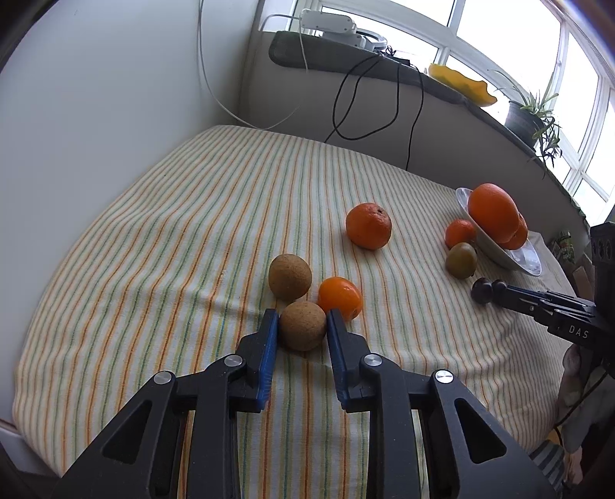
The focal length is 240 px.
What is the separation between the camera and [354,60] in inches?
13.37

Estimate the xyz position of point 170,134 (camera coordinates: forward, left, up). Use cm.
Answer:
(23.0, 16.5, 14.9)

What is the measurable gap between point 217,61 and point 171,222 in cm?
29.6

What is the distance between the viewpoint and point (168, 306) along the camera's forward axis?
113 millimetres

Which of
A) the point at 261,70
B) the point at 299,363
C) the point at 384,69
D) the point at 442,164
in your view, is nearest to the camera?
the point at 299,363

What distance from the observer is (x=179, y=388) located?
6.5cm

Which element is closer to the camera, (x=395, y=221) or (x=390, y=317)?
(x=390, y=317)

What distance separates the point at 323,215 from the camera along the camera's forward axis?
208mm

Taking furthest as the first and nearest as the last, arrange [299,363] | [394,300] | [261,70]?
[261,70] → [394,300] → [299,363]

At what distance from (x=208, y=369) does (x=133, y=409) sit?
0.033 m

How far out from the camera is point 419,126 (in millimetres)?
413

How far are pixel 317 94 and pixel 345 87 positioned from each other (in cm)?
5.9

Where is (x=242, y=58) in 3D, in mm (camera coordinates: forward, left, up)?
(334, 120, 390)

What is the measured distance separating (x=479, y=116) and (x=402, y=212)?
0.423 m

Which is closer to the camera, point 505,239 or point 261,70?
point 505,239

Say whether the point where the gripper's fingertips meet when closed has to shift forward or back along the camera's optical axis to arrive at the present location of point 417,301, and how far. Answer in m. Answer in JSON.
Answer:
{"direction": "forward", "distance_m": 0.027}

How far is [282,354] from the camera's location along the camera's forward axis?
0.110 m

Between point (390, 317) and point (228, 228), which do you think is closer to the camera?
point (390, 317)

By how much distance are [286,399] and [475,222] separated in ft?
0.888

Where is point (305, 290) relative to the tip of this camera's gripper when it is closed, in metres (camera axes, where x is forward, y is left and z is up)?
(0.001, -0.001, 0.015)

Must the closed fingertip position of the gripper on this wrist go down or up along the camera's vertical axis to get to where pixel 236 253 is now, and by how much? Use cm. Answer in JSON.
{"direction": "up", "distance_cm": 3.6}

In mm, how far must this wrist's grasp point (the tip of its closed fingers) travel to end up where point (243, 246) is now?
64

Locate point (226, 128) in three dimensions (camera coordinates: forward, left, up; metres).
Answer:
(0.316, 0.119, 0.198)

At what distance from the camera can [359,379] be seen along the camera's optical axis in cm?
7.3

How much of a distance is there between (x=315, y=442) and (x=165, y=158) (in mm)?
300

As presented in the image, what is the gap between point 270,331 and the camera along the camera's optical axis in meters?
0.099

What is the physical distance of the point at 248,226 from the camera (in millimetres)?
174
